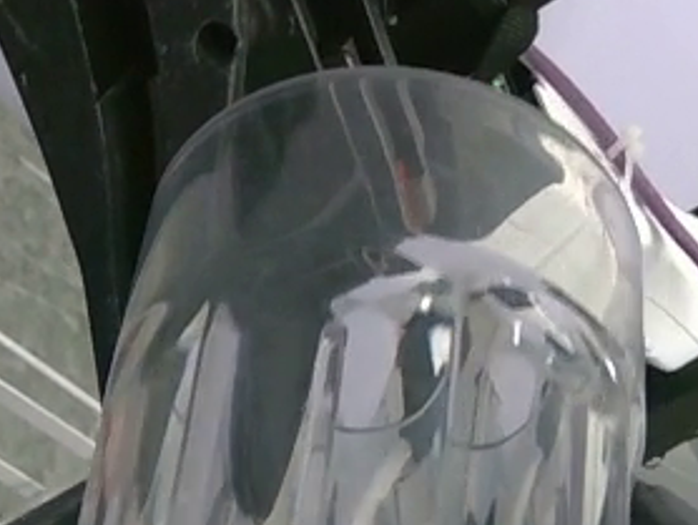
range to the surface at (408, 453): 10.0 cm
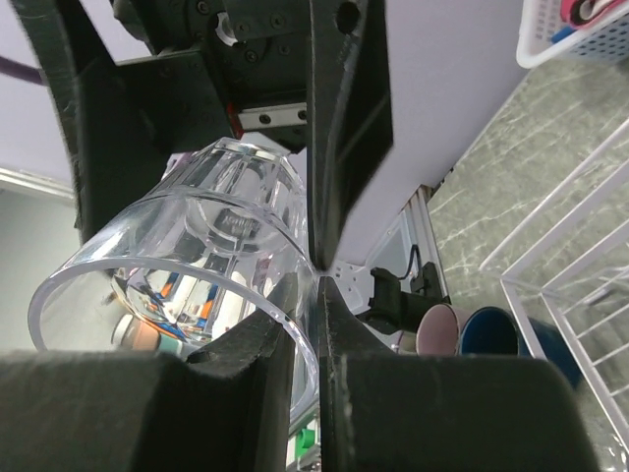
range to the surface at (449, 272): 64.5 cm
